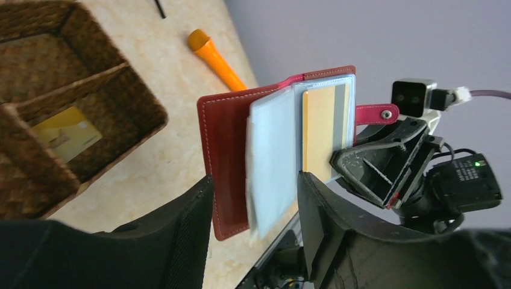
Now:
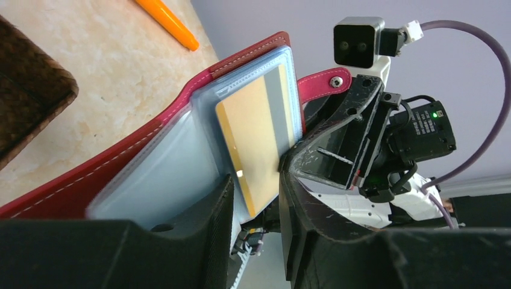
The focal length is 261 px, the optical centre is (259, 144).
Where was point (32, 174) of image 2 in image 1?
[122, 182]
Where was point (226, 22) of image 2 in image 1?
hidden
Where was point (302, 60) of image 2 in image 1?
hidden
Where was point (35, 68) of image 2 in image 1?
[143, 105]
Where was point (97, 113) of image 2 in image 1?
[172, 145]
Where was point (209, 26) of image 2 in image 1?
hidden
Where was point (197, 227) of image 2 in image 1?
on the gripper
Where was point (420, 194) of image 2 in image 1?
hidden
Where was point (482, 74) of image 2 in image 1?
out of view
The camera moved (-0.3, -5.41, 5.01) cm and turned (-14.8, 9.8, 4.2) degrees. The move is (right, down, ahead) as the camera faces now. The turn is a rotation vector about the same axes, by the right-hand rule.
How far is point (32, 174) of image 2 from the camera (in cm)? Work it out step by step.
Match in image 1: (122, 182)
Lens distortion: small
Corrected for the turn = (122, 182) rotated by (14.8, -9.8, -4.2) degrees = (62, 127)
Shift in y = 127 − 174 = -47 px
Pixels from centre = 127 − 144 = -17 px
Depth = (focal length × move down − pixels from centre × move ahead) ÷ shift = (261 × (-5.41) − (-17) × 5.01) ÷ (-47) = (-1412.01 − (-85.17)) ÷ (-47) = -1326.84 ÷ (-47) = 28.2 cm
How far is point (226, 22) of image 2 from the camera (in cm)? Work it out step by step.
Match in image 1: hidden, so can't triangulate
Depth ≈ 69.6 cm
